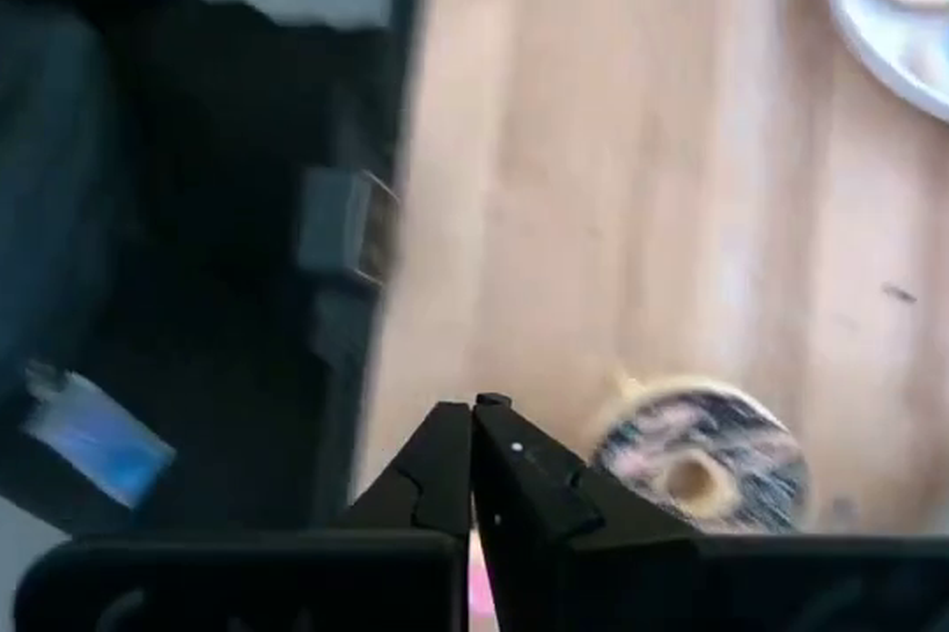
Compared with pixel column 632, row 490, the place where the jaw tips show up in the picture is higher.
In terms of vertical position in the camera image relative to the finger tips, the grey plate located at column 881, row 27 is further up.
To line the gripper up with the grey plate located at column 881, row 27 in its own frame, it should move 6.7in right and 3.3in up.
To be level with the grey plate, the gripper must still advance 5.9in.
